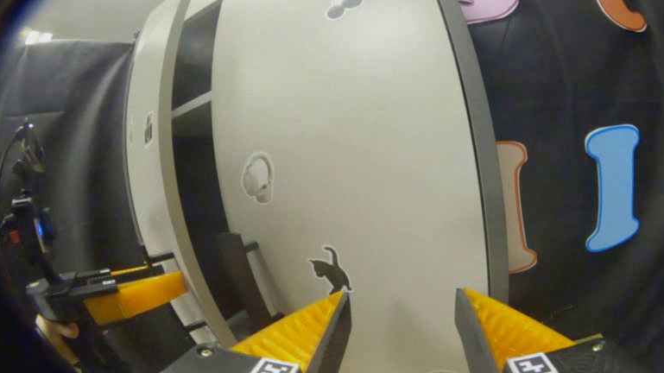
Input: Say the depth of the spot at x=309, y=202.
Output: ~228mm
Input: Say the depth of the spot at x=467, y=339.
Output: ~97mm
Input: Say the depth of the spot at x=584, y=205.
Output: ~349mm
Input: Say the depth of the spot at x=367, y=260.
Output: ~213mm
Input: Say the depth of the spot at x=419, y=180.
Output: ~185mm
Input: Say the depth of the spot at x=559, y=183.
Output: ~369mm
